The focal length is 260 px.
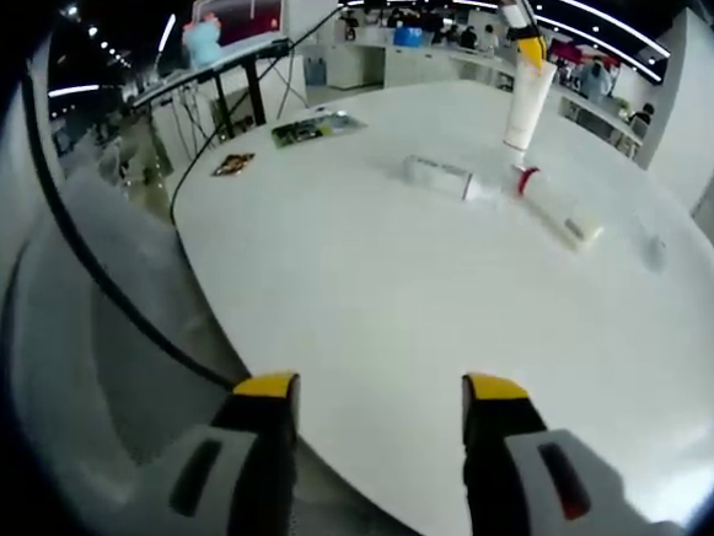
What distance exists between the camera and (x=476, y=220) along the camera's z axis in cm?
25.3

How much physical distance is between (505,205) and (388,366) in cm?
23.5

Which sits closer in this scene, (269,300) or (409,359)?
(409,359)

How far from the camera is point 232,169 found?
0.349 metres

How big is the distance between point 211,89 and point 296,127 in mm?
1426

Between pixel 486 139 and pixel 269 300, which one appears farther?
pixel 486 139

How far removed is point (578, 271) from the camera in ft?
0.672

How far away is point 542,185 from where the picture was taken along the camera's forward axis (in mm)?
248

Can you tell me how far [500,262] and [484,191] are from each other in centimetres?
9.3

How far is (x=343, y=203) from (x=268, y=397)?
0.225 meters

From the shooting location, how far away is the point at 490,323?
18.2 centimetres

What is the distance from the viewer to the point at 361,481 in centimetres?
12.1

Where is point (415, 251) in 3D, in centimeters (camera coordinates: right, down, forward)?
(5.4, -1.5, 23.0)

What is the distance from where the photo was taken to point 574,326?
16.9 cm

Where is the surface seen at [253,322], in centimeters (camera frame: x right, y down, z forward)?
(-8.4, 4.4, 19.3)

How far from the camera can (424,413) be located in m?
0.146

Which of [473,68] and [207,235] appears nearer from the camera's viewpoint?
[207,235]

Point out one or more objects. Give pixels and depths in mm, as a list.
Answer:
- white tube (522, 103): 251 mm
- red-capped tube (563, 210): 227 mm
- white table (372, 294): 205 mm
